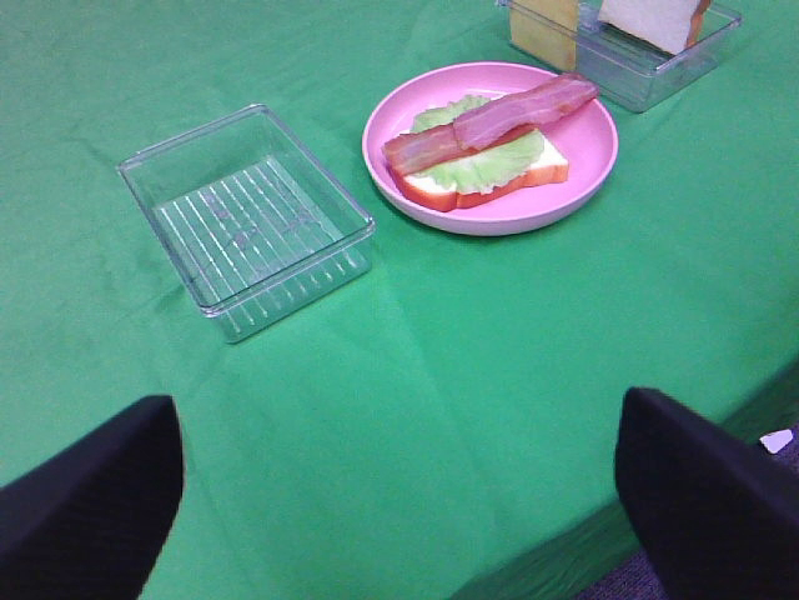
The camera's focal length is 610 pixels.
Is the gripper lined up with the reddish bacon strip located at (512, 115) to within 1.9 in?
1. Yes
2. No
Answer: 2. No
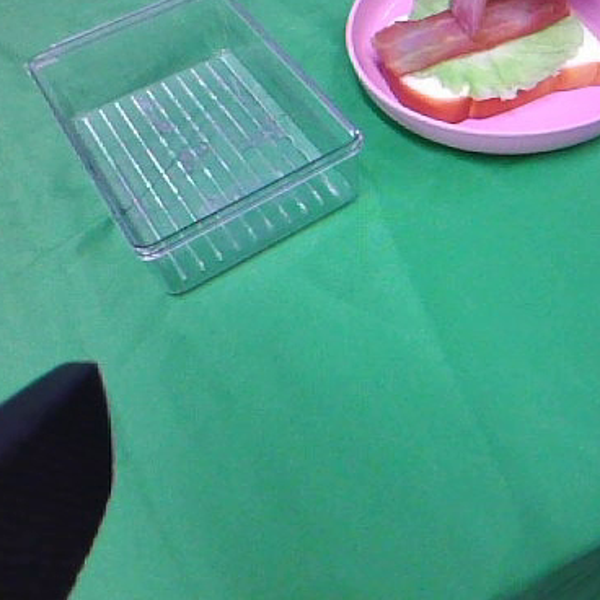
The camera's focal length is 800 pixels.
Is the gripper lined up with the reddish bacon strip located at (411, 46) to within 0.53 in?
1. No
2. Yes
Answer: 1. No
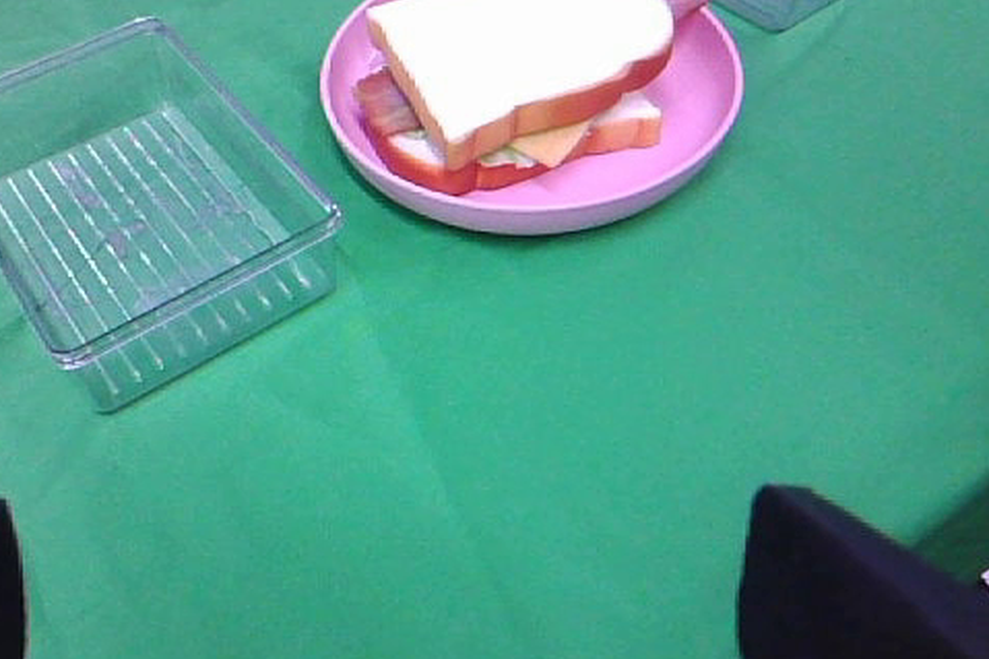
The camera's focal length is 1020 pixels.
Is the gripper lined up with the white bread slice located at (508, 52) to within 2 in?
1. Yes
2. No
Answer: 2. No
